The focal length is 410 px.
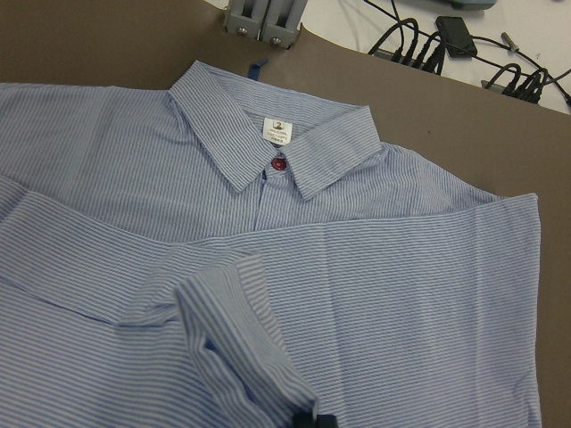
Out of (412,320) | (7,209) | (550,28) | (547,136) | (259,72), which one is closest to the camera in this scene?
(7,209)

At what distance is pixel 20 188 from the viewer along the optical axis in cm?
29.1

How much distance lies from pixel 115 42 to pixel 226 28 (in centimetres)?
9.9

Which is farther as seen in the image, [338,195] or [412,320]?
[338,195]

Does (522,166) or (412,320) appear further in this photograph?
(522,166)

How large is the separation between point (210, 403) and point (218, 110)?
22.7cm

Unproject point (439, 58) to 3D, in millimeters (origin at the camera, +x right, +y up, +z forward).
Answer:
(190, 196, 514)

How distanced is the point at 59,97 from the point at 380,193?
278 millimetres

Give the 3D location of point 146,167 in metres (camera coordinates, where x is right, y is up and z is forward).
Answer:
(-0.109, 0.039, 0.324)

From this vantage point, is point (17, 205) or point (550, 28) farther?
point (550, 28)

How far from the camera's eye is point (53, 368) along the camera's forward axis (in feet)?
0.844

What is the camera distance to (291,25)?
0.378 meters

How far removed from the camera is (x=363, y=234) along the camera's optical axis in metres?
0.353

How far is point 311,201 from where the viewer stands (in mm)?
353

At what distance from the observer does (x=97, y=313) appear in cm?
27.6

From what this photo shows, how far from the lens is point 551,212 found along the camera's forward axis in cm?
42.5

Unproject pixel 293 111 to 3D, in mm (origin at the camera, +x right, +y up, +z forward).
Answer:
(6, 97, 380)

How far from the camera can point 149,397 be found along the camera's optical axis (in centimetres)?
26.0

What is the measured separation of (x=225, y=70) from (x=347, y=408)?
298mm

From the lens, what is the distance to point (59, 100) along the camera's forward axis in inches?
12.73

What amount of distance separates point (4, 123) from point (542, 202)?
19.34 inches

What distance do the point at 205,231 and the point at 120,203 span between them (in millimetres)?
65

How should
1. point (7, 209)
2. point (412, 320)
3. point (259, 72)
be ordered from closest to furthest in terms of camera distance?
point (7, 209), point (412, 320), point (259, 72)
